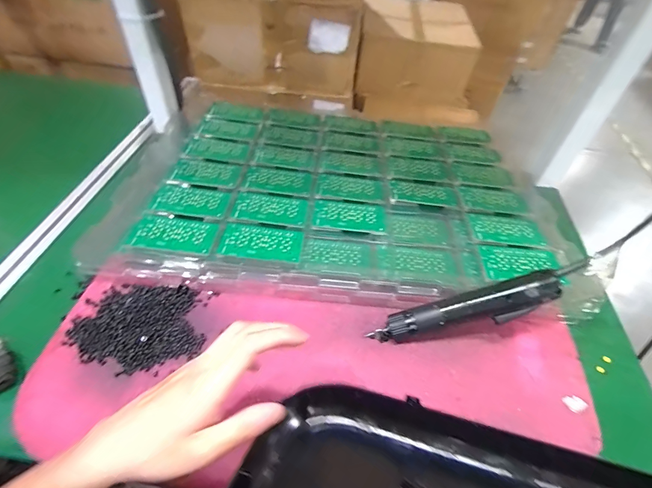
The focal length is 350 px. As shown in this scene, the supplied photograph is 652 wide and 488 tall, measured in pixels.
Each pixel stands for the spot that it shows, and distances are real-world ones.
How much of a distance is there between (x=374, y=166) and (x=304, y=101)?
24.92 inches

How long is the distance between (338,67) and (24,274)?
990mm

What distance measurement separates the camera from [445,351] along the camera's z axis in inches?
16.66

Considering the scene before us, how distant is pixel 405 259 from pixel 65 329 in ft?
1.413

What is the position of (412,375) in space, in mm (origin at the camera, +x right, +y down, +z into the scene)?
(100, 152, 406)

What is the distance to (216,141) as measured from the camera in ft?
2.068

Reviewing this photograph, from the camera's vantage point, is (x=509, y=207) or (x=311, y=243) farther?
(x=509, y=207)

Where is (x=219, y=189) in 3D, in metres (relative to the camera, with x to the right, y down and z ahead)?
(-0.166, -0.086, 0.550)

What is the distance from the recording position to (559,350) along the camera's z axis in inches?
17.00

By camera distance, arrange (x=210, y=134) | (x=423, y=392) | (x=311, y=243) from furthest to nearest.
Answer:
(x=210, y=134) → (x=311, y=243) → (x=423, y=392)

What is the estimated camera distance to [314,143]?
2.159 feet

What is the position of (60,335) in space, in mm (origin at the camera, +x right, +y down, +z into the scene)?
(-308, 106, 408)

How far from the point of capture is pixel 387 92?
170.5cm

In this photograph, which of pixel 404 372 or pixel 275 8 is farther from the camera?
pixel 275 8

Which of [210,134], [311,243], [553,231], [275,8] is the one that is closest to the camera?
[311,243]

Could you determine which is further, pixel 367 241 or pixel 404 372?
pixel 367 241

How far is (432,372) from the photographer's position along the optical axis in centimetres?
40.8

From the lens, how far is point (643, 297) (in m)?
1.682

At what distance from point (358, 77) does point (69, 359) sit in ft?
5.276

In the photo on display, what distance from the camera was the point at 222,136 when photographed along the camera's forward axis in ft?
2.109

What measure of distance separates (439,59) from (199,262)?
1626 millimetres

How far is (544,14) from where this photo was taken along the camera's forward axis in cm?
210.6

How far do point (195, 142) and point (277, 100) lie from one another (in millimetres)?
523
